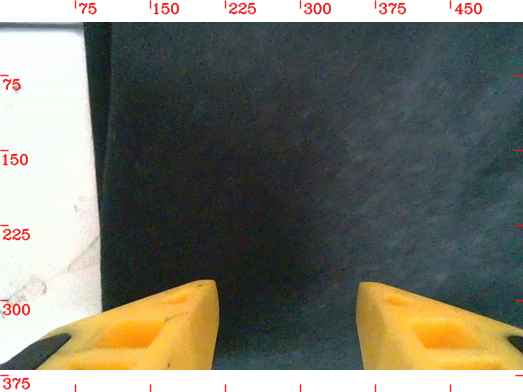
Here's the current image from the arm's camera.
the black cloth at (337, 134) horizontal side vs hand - Right.
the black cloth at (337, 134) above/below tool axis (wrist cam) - 2.9 cm up.
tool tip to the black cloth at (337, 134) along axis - 4.9 cm.
